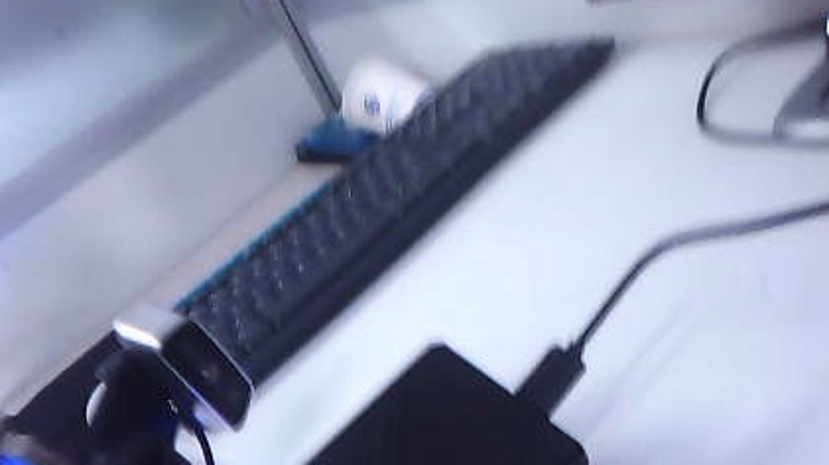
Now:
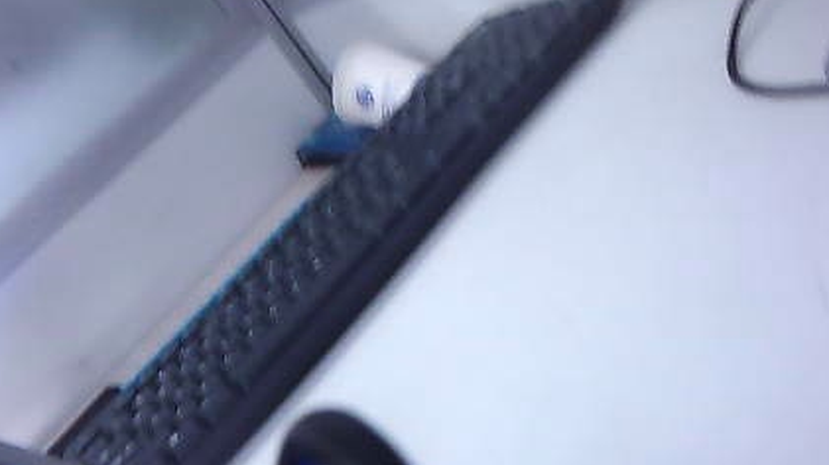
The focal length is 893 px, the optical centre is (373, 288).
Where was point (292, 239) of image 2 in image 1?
[312, 214]
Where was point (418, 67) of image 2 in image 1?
[422, 86]
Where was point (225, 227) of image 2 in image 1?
[222, 207]
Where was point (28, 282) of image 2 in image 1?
[44, 231]
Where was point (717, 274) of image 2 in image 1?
[684, 264]
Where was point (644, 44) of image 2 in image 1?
[628, 90]
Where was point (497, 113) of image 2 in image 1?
[500, 130]
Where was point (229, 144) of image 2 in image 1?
[235, 133]
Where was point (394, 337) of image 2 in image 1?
[409, 298]
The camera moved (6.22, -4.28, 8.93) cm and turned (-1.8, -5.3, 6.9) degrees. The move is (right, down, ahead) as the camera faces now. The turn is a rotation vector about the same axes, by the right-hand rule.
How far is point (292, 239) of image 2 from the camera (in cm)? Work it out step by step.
Match in image 1: (312, 214)
Lens distortion: small
With the camera's turn undone = (312, 214) rotated by (1.8, 5.3, -6.9) degrees = (384, 189)
Shift in x = 384 - 292 = 92 px
Pixels from centre = 384 - 373 = 11 px
Depth = (focal length * move right - pixels from centre * move ahead) / shift = (893 * 6.22 - 11 * 8.93) / 92 = (5554.46 - 98.23) / 92 = 5456.23 / 92 = 59.3 cm
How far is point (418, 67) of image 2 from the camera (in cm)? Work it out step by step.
Match in image 1: (422, 86)
Lens distortion: small
With the camera's turn undone = (422, 86) rotated by (1.8, 5.3, -6.9) degrees = (479, 45)
Shift in x = 479 - 418 = 61 px
Pixels from centre = 479 - 373 = 106 px
Depth = (focal length * move right - pixels from centre * move ahead) / shift = (893 * 6.22 - 106 * 8.93) / 61 = (5554.46 - 946.58) / 61 = 4607.88 / 61 = 75.5 cm
